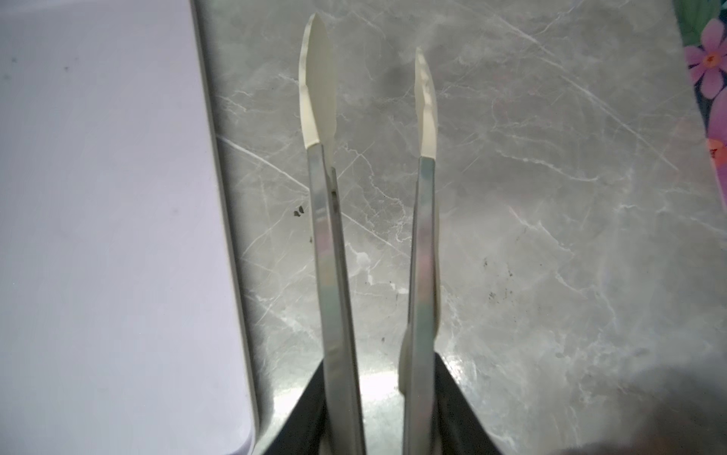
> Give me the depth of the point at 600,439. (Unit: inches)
7.9 in
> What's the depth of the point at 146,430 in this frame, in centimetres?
20.1 cm
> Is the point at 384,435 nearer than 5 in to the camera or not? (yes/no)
no
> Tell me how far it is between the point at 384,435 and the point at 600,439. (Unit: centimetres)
17.0 cm
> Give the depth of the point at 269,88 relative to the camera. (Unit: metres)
0.213 m
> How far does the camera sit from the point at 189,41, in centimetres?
21.0 cm
